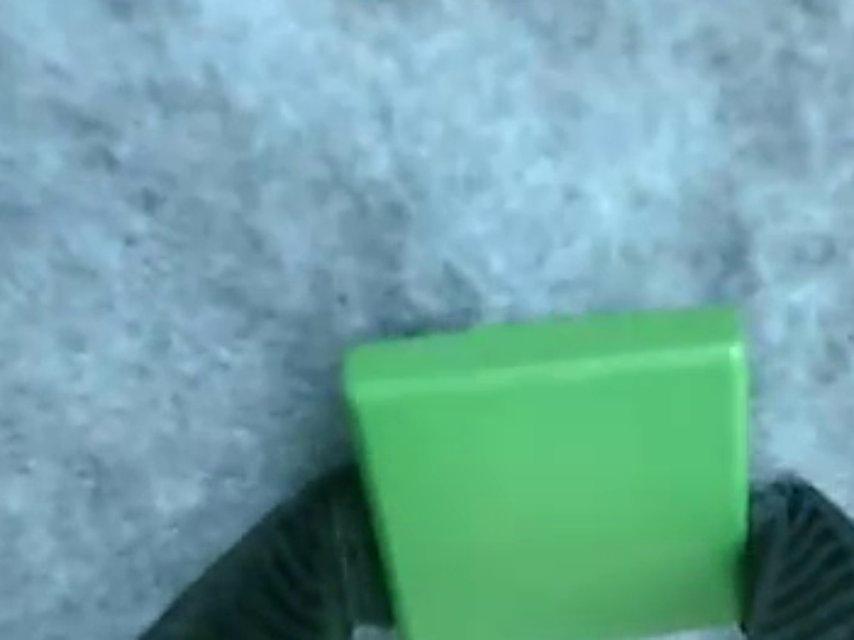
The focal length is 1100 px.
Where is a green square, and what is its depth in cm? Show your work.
Location: (557, 465)
Edges: (372, 504), (746, 463)
Size in pixels = sqrt((746 - 372)^2 + (504 - 463)^2) = 376 px
Real size: about 3.5 cm
Distance = focal length * real size / size in pixels = 1100 * 3.5 / 376 = 10.2 cm
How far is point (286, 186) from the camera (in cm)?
11.1
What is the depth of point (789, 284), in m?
0.11
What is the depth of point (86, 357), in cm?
11.9
